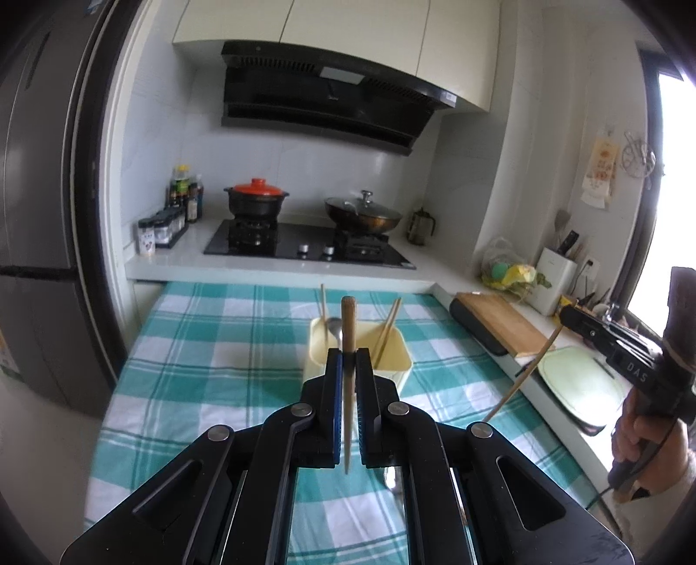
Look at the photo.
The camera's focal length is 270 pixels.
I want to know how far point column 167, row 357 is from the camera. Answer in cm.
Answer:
44.0 centimeters
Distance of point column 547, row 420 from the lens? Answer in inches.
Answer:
16.8 inches
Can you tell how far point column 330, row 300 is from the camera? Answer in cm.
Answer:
77.1 centimeters
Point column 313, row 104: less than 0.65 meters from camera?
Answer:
no
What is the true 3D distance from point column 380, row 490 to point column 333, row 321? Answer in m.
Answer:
0.294 meters
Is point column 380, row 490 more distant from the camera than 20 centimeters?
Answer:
yes
